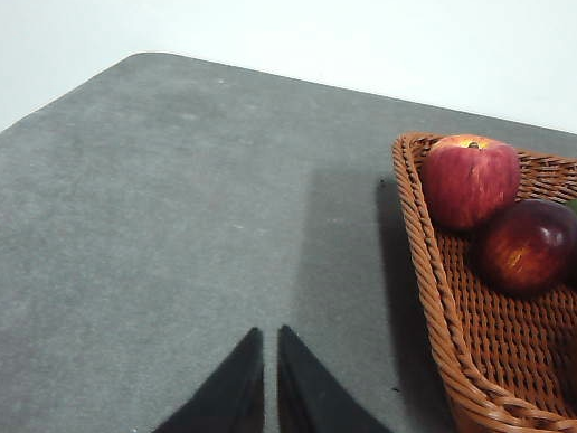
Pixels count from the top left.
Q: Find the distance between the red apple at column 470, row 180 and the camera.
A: approx. 359 millimetres
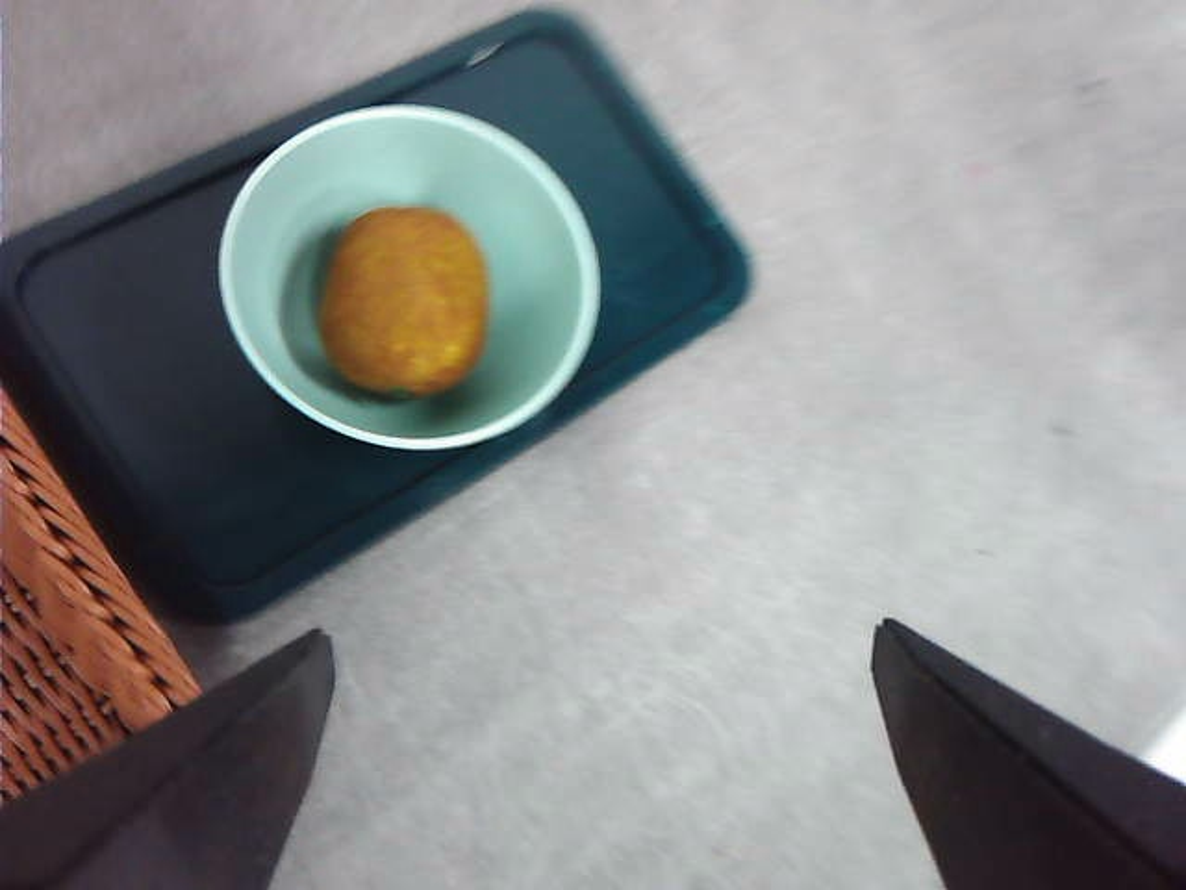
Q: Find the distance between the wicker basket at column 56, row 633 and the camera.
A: approx. 271 millimetres
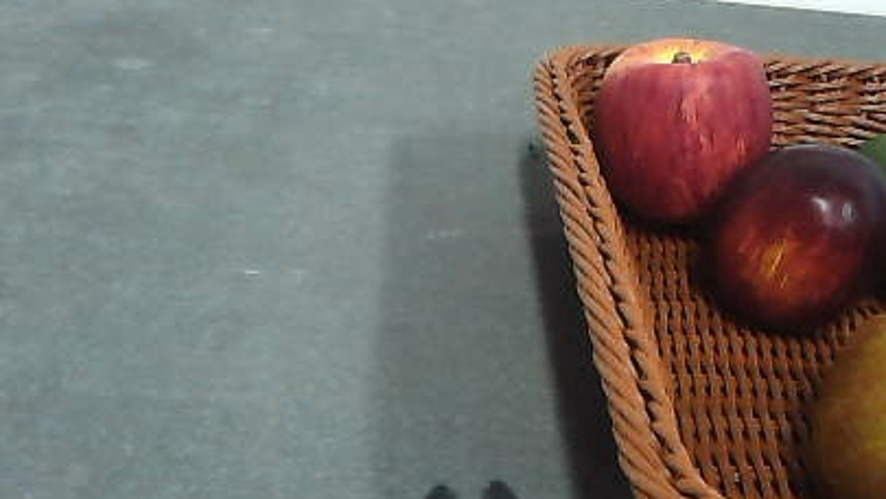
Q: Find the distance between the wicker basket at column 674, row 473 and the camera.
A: approx. 216 millimetres
